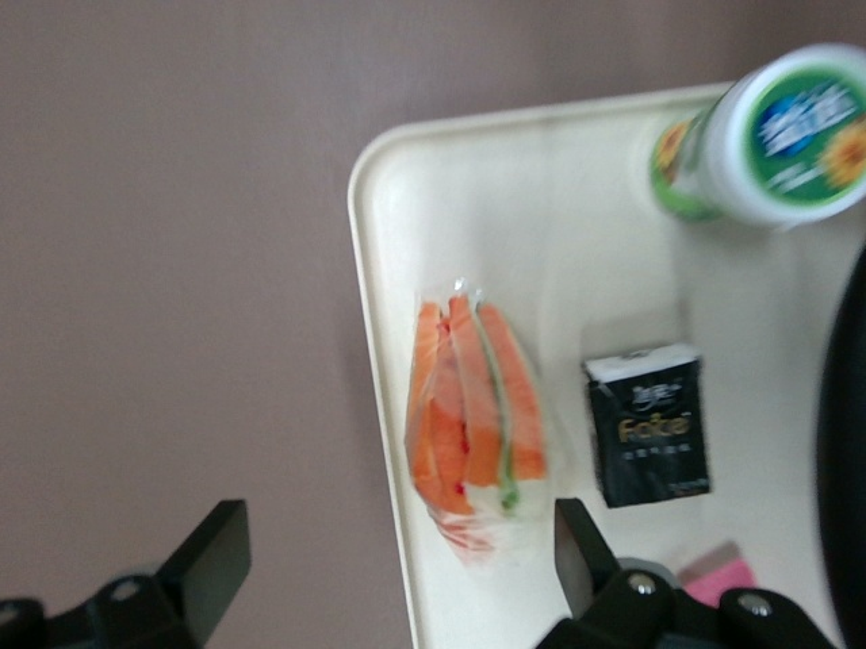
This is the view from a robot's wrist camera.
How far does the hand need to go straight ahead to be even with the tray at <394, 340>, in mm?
122 millimetres
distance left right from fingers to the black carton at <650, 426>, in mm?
right by 109 millimetres
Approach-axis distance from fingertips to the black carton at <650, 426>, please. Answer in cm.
9.0 centimetres
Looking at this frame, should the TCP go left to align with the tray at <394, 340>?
yes
